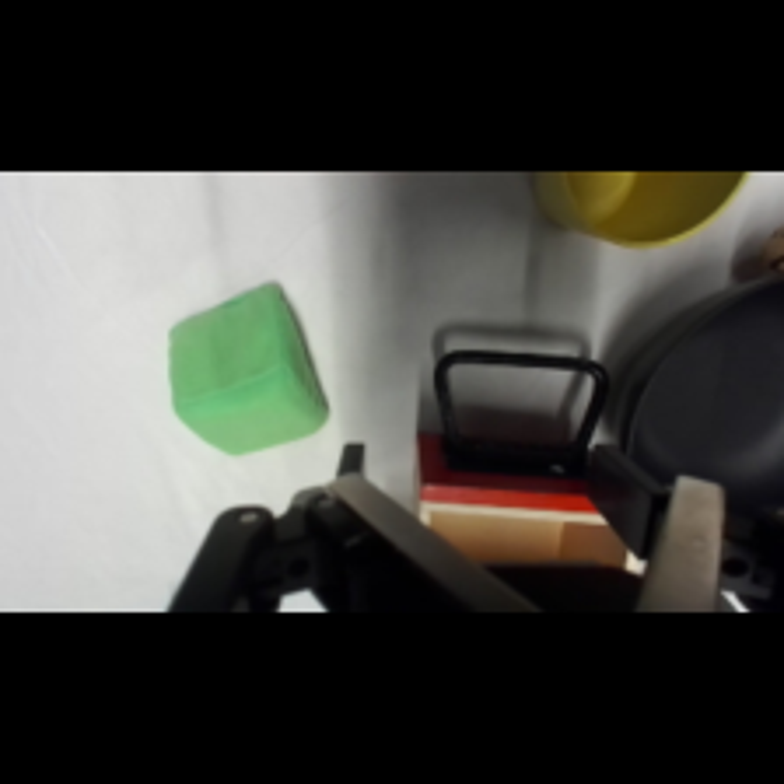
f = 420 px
Relative to the camera, what is the 3D location of the yellow cup? Give three values in m along the axes x right, y down, z forward. [0.139, -0.114, 0.241]
where is the handle relative to the camera? answer as x, y, z in m, using x right, y down, z forward. [0.088, 0.007, 0.294]
